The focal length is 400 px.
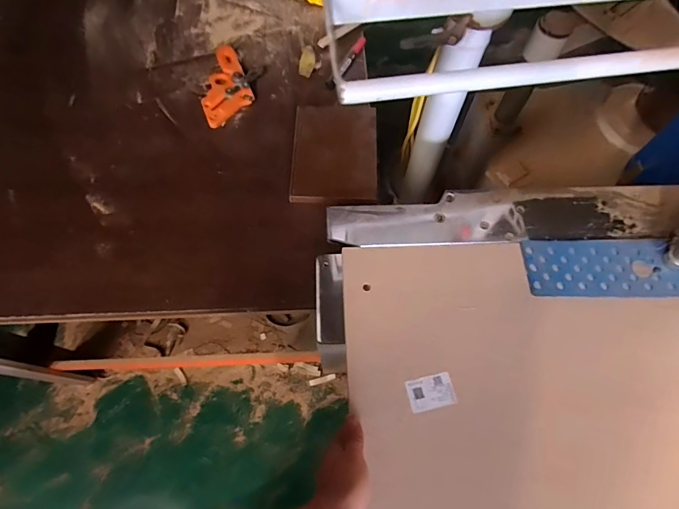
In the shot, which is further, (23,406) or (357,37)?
(23,406)

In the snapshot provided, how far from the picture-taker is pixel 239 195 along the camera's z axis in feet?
2.230

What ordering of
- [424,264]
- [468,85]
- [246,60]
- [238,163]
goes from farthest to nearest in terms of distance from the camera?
1. [246,60]
2. [238,163]
3. [424,264]
4. [468,85]

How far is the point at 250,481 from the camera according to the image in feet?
4.153

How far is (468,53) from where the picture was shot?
559 mm

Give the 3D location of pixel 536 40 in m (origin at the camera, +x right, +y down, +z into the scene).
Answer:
(0.427, -0.463, 0.868)

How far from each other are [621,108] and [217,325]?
1.419 m

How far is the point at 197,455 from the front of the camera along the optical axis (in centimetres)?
129.7

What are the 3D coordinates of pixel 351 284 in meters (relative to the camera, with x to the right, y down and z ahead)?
(0.018, 0.044, 0.573)

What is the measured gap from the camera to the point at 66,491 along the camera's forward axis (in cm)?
124.0

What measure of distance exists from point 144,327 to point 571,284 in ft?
4.402

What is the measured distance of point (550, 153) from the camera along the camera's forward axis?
1.062 metres

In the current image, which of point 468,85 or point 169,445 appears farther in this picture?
point 169,445

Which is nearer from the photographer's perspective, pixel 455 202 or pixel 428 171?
pixel 455 202

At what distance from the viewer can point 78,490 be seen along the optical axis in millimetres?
1244

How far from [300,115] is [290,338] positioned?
92.3 centimetres

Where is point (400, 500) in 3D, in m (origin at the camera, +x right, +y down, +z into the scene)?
(0.072, 0.289, 0.471)

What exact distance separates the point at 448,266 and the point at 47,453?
1.438m

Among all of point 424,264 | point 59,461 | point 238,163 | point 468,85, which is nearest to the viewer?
point 468,85

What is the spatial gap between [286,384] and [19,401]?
870 millimetres

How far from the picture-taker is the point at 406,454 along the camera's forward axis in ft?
1.610

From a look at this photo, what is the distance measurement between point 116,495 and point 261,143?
4.037 ft

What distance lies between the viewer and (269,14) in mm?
835
